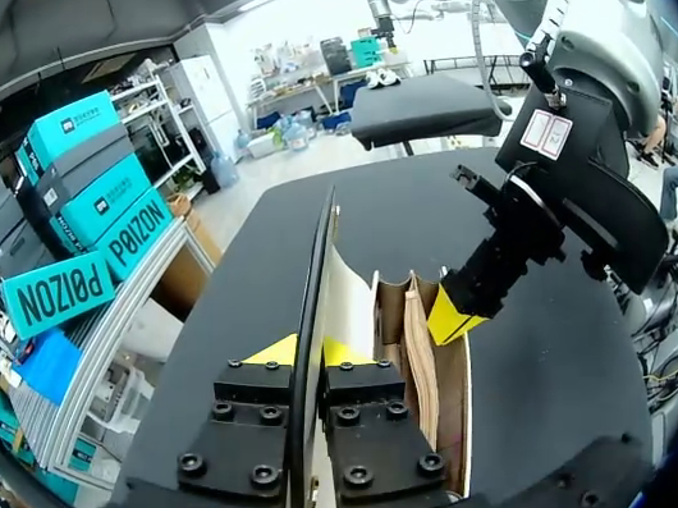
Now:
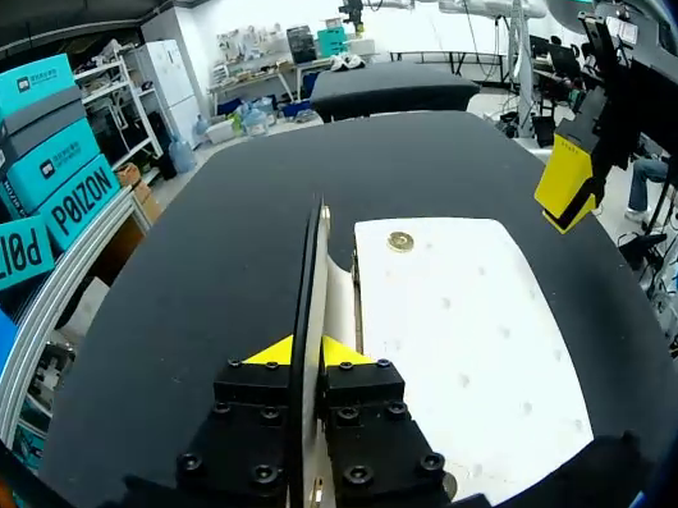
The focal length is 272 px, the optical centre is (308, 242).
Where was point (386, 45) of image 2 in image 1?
[419, 53]
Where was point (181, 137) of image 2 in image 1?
[222, 153]
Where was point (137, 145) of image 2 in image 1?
[179, 161]
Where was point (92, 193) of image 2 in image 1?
[146, 225]
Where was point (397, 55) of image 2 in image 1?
[430, 63]
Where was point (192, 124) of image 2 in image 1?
[233, 139]
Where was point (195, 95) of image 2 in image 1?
[233, 110]
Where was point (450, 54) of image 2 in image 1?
[483, 58]
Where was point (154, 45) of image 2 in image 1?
[188, 62]
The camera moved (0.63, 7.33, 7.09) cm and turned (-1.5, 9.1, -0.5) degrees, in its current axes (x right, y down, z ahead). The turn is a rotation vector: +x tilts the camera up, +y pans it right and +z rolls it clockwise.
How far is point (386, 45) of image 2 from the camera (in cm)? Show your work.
Same point in image 1: (419, 53)
Lens distortion: too large to triangulate
Depth by eye ~ 374.9 cm
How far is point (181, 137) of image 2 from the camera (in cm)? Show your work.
Same point in image 1: (222, 153)
Lens distortion: too large to triangulate
Depth by eye ~ 379.9 cm
